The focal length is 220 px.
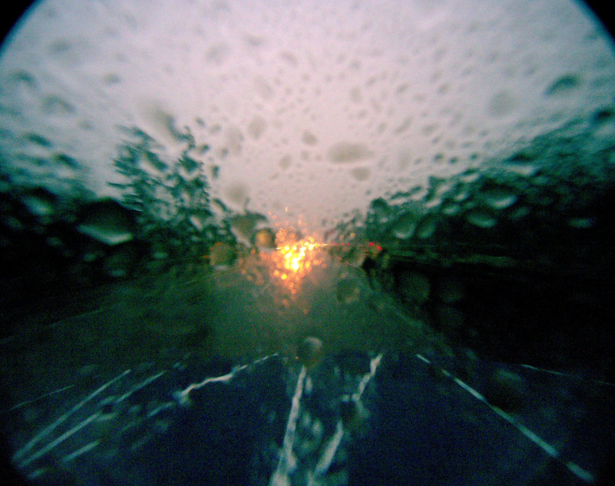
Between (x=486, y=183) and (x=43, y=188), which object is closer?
(x=43, y=188)

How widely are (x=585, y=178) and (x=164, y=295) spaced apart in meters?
47.0

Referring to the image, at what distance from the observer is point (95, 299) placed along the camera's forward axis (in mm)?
7585

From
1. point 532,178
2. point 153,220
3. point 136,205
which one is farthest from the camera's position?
point 153,220

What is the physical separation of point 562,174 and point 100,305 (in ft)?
159

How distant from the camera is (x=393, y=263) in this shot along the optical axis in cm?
945

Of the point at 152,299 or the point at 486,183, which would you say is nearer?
the point at 152,299

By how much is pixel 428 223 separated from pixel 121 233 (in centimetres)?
6754

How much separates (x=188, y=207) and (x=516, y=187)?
72034mm

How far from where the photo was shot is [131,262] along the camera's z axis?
2794cm

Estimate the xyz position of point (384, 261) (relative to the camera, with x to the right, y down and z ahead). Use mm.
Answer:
(3756, 798, 10754)

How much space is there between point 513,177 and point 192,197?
64079 mm

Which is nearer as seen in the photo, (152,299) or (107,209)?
(152,299)

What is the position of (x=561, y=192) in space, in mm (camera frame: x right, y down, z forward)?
(35424, -7440, 30196)

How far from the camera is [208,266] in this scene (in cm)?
1840

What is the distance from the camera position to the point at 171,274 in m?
14.1

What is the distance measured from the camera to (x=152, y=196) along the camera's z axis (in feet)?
152

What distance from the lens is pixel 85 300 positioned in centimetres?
753

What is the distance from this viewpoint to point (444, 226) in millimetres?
47436

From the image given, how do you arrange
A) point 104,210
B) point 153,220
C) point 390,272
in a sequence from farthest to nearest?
point 153,220 > point 104,210 > point 390,272

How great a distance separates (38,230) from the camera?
1102 cm

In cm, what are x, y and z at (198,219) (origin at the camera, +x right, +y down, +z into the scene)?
(-2980, -684, 5811)

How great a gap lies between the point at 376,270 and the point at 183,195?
52789 mm
